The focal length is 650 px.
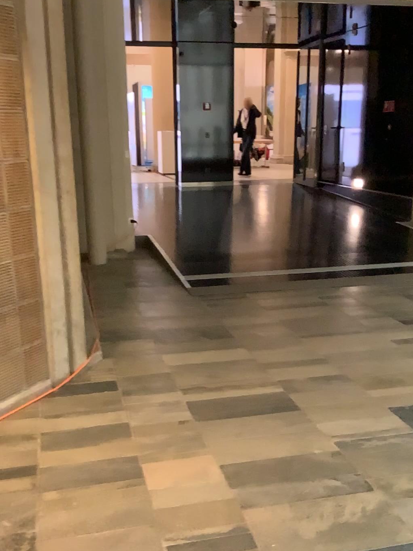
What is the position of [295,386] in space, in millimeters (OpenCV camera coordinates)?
(526, 656, 3806)

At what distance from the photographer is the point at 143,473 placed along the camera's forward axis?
111 inches

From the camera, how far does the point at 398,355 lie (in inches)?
168

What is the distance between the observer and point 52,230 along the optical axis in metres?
3.76

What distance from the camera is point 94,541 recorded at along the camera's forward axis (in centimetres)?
236

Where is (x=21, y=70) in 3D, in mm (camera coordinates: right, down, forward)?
(-962, -1067, 3449)

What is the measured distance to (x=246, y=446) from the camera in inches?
121

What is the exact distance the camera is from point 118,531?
2.41 m

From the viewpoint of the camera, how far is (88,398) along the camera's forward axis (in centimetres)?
365

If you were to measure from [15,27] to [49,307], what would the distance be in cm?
151

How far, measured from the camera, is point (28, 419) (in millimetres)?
3377

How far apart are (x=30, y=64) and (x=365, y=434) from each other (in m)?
2.58

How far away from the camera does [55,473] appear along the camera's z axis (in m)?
2.84

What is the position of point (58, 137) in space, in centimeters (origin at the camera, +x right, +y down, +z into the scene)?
(-84, -79, 374)

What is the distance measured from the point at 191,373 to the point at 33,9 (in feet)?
7.26

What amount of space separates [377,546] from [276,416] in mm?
1158
